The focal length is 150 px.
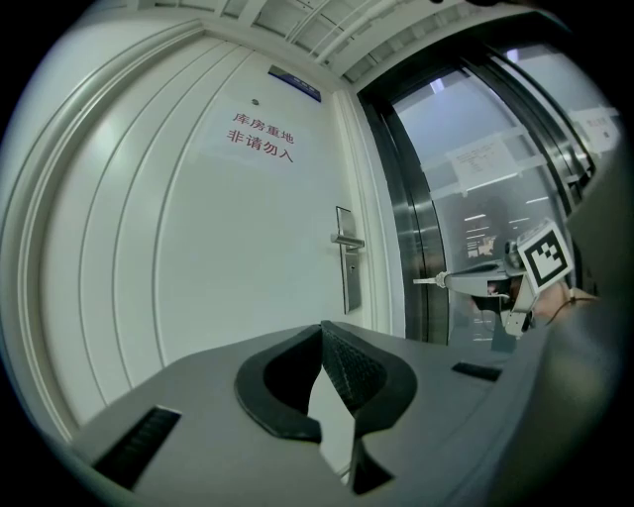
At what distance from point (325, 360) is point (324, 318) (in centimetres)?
28.7

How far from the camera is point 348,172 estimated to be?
0.557 meters

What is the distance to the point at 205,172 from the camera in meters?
0.242

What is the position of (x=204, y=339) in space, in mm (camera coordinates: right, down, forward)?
(-199, 153, 199)

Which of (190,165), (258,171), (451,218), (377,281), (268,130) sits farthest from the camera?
(451,218)

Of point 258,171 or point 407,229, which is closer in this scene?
point 258,171

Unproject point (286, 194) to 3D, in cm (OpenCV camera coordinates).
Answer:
(-8.3, -14.5, 36.2)

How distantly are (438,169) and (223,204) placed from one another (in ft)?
3.248

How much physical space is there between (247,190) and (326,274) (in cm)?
28.4

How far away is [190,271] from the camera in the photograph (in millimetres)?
209

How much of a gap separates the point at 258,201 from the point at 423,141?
3.381ft

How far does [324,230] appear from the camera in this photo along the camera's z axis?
0.422 metres

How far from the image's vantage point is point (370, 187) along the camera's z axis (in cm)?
55.4

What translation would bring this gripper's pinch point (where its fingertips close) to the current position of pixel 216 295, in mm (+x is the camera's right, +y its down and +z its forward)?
(-191, 26, 119)

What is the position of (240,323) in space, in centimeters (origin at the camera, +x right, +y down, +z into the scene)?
(-14.8, 13.5, 24.5)

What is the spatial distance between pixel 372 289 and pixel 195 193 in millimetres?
530

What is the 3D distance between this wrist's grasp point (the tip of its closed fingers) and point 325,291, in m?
0.281

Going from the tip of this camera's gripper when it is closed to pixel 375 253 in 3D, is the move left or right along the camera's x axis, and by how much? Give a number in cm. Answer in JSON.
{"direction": "right", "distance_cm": 18.8}

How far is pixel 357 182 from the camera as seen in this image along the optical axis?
530 millimetres

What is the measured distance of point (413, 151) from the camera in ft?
2.392

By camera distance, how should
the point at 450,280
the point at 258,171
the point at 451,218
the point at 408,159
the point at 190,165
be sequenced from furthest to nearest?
the point at 408,159 > the point at 451,218 > the point at 258,171 > the point at 190,165 > the point at 450,280

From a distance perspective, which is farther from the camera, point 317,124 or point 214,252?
point 317,124

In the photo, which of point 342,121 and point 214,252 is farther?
point 342,121

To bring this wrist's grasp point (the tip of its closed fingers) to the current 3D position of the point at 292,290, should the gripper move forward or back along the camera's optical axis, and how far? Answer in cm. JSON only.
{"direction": "forward", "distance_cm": 21.8}

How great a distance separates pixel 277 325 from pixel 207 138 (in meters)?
0.452

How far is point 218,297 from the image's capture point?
231 millimetres

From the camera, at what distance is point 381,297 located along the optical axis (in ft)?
1.546
